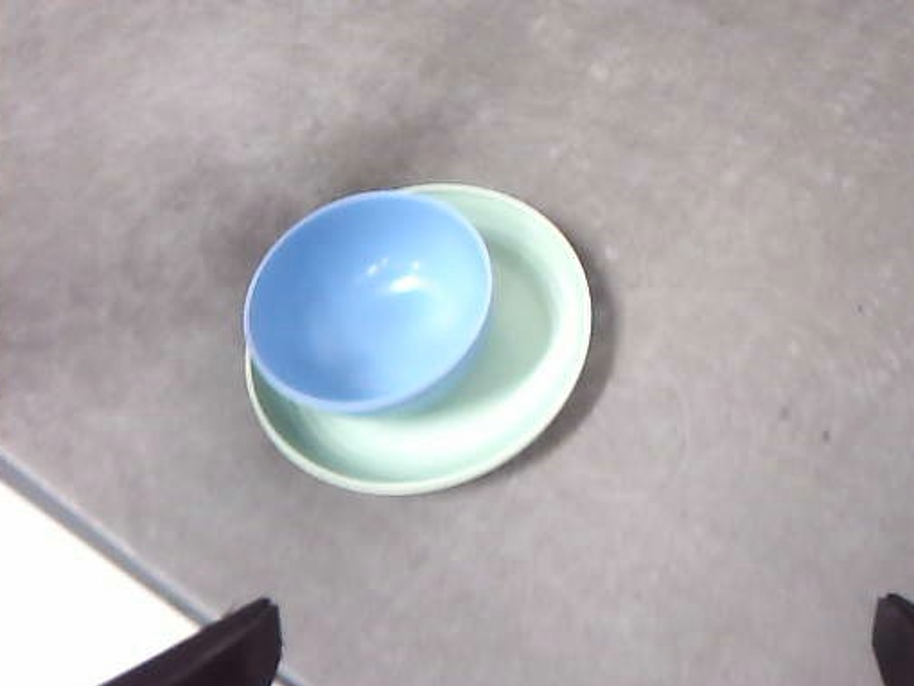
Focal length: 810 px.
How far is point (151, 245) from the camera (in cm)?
53.7
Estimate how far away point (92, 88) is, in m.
0.604
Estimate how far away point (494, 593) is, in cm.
41.9
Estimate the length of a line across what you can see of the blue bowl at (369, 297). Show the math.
Actual size ≈ 13.0 cm
Opposite edges: (246, 302), (489, 302)
Size in pixels = 489 - 246 = 243 px
